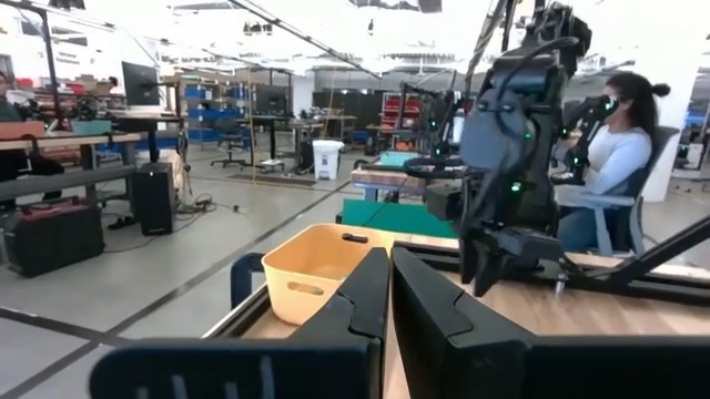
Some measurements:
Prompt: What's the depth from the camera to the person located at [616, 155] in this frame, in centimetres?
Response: 145.7 cm

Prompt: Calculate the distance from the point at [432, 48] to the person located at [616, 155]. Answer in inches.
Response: 166.1 in

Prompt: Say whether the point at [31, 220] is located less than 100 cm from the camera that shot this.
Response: No

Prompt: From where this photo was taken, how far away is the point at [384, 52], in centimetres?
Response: 524.6 cm

